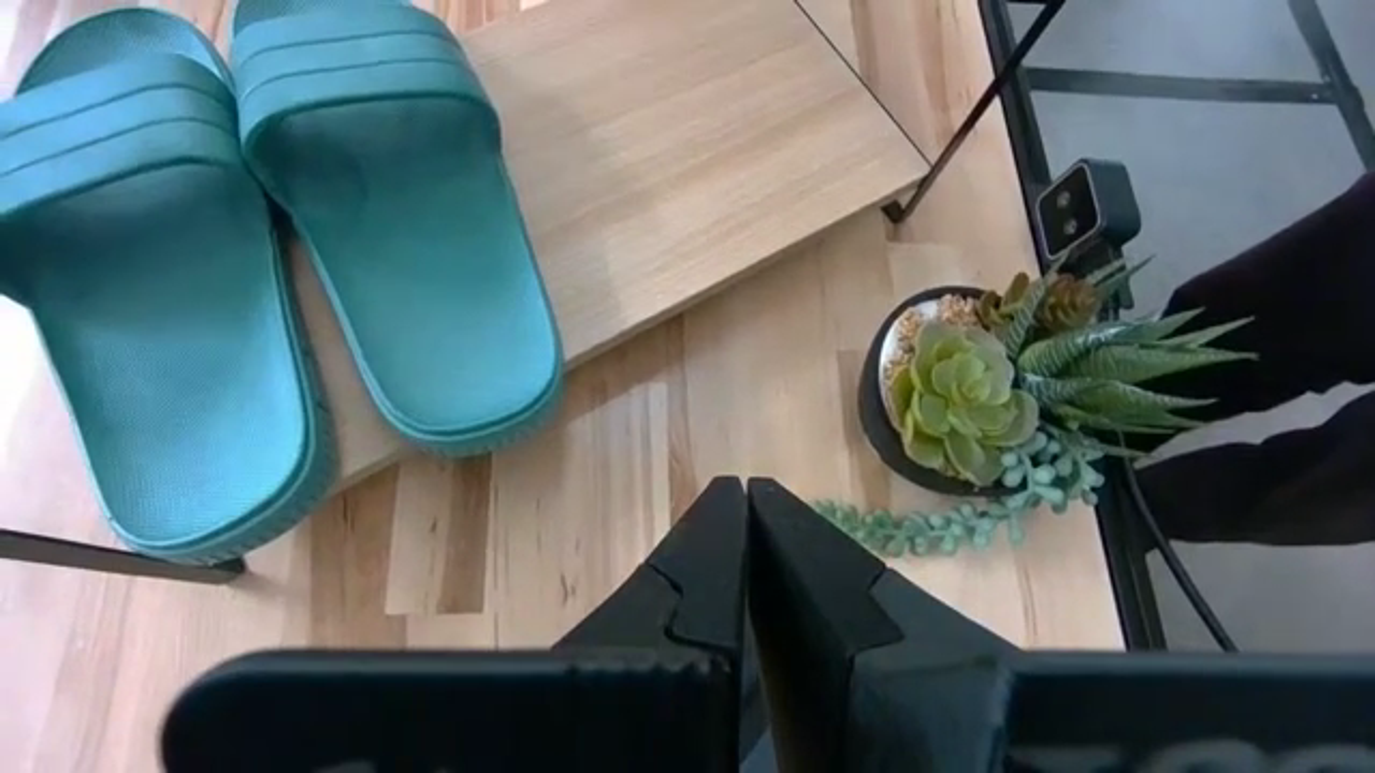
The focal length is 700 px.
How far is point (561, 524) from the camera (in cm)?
33.8
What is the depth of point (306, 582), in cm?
31.6
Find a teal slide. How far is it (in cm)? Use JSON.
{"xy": [370, 132], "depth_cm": 29.1}
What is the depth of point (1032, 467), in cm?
32.1
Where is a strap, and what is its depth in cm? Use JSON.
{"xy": [370, 54], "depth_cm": 28.8}
